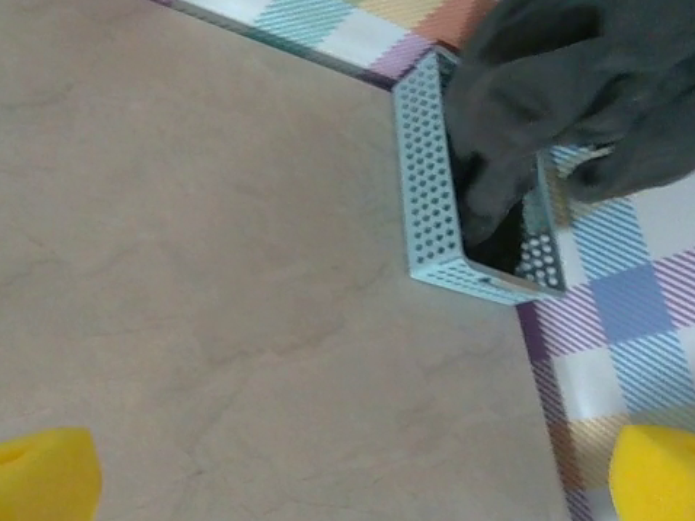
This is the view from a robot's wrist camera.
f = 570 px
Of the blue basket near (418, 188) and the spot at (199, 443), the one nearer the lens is the spot at (199, 443).
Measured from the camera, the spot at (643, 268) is 29 inches away.
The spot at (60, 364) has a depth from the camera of 15 inches.
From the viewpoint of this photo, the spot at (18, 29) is 17 inches away.
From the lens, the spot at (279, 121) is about 23 inches away.
